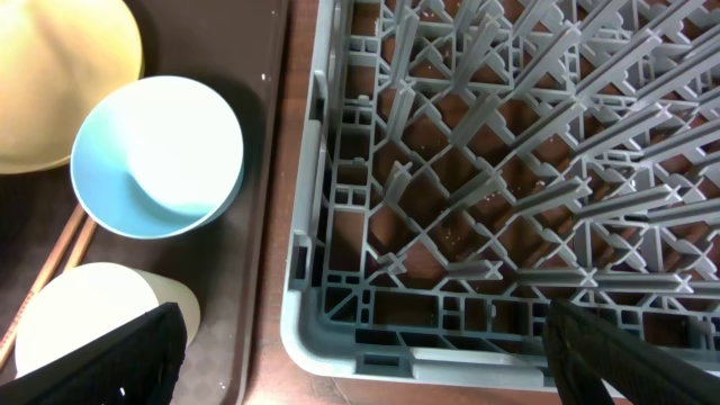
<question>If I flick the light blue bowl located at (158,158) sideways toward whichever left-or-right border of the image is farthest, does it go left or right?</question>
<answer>Right</answer>
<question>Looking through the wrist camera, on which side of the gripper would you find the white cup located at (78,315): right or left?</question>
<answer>Left</answer>
